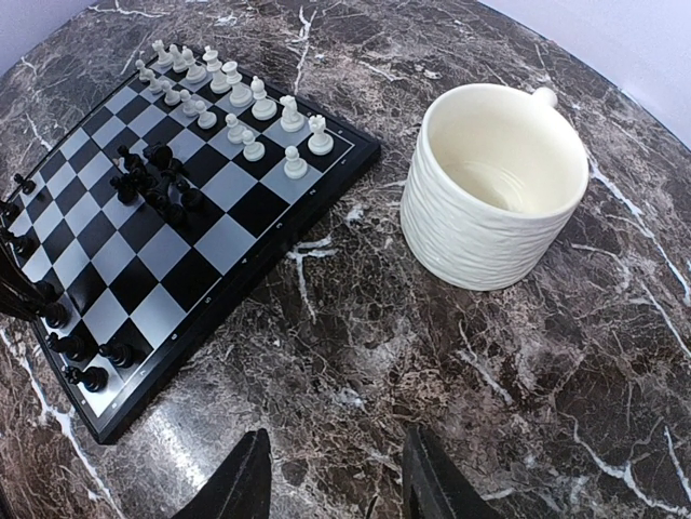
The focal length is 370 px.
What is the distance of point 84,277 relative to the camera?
23.2cm

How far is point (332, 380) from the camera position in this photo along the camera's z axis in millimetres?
210

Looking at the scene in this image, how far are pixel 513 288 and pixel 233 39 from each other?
0.373m

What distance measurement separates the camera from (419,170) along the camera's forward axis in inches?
7.00

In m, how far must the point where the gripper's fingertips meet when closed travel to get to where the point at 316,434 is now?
0.116

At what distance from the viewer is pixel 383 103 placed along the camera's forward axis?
29.1 centimetres

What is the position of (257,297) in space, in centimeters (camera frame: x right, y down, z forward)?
(-5.0, 2.4, 23.4)

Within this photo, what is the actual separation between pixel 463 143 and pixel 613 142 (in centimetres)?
19.1

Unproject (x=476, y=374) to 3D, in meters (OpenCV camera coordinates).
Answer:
(0.084, 0.068, 0.204)

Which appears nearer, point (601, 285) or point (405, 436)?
point (405, 436)

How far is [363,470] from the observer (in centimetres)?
18.8

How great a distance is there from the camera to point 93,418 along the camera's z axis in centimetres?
19.2

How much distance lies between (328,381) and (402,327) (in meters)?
0.055

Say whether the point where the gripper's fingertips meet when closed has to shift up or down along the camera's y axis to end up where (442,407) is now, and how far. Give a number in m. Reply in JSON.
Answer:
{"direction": "down", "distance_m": 0.033}

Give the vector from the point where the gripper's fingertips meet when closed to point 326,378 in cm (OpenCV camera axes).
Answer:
(-0.6, 1.8, 11.7)

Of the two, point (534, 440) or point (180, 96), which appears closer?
point (534, 440)

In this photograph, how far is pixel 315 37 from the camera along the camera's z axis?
1.112 feet

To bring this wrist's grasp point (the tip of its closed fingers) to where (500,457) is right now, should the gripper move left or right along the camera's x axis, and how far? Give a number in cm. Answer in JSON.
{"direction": "right", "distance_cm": 9.7}

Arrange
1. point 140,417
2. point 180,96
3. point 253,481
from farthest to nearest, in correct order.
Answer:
point 180,96
point 140,417
point 253,481

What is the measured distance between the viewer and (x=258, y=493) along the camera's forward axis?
0.085 m

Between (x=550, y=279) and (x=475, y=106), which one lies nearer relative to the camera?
(x=475, y=106)

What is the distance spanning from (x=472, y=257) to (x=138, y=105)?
0.320 metres

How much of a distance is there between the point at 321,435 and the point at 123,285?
0.536 ft

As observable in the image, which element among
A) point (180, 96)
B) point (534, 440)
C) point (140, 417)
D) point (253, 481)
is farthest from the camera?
point (180, 96)

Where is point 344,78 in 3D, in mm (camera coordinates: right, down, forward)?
(8, -164, 308)

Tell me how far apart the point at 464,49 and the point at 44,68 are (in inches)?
23.99

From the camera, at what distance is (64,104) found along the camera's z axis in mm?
352
